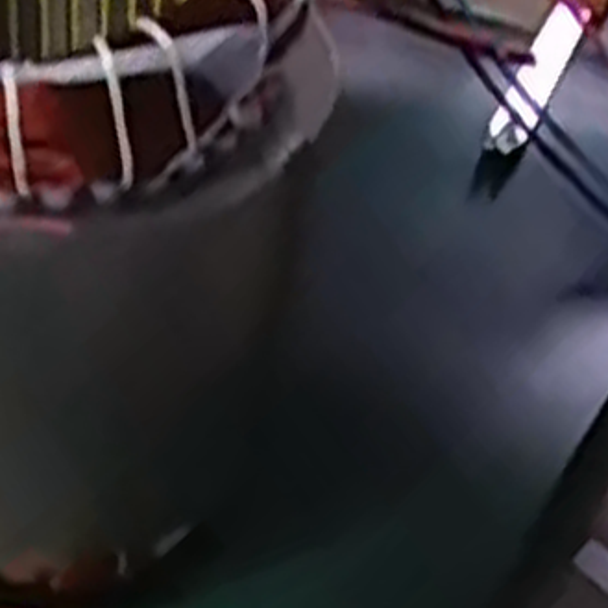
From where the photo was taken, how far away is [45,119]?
31.0 cm

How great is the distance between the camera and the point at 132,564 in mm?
395

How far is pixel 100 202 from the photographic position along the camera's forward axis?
1.041ft

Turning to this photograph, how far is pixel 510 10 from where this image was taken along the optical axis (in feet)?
2.356

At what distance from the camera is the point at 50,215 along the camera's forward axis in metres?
0.313
